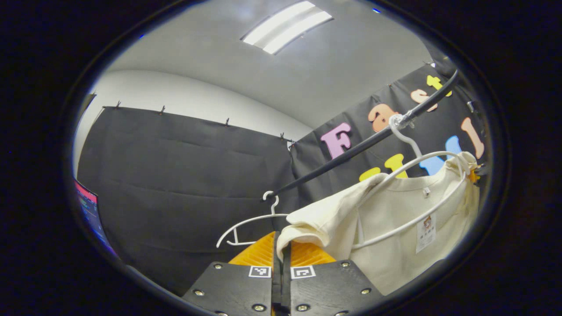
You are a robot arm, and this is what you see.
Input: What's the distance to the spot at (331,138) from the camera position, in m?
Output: Approximately 1.158 m.
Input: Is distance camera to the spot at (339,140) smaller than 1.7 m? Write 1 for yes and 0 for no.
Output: 1
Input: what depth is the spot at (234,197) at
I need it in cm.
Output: 85.0 cm, roughly.
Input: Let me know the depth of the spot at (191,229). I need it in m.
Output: 0.571 m.
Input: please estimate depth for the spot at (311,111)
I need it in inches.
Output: The depth is 98.8 in.
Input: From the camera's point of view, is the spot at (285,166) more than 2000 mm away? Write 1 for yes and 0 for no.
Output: 0
